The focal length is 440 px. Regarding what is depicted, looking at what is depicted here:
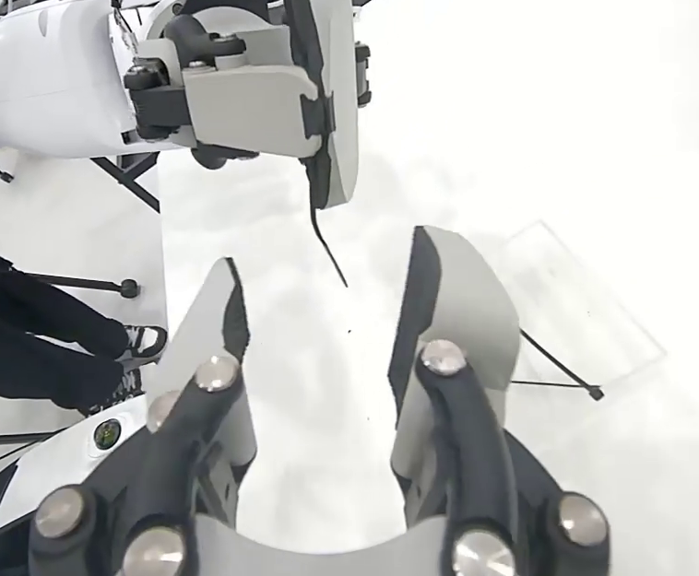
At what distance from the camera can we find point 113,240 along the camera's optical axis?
4.081 feet

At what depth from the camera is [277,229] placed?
14.99 inches

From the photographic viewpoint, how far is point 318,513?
275mm

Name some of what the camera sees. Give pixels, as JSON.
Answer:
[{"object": "black zip tie", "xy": [326, 249]}, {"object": "clear flat tray", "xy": [574, 295]}]

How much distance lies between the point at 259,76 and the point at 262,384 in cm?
22.7

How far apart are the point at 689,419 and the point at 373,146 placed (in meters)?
0.279

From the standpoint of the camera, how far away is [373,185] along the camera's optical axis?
0.357m

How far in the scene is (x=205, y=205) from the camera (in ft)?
1.427

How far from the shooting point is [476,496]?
0.070 metres

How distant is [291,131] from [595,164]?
0.736 feet

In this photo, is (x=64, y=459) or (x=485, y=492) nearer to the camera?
(x=485, y=492)

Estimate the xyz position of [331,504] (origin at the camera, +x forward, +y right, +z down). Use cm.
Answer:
(27.4, -1.2, 12.7)

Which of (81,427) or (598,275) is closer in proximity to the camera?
(598,275)

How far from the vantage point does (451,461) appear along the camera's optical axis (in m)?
0.075

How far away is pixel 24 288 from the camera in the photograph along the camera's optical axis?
0.798m

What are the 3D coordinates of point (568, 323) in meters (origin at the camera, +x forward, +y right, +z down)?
(0.259, 0.123, 0.022)

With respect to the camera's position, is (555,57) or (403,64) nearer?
(555,57)

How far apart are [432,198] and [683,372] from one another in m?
0.183
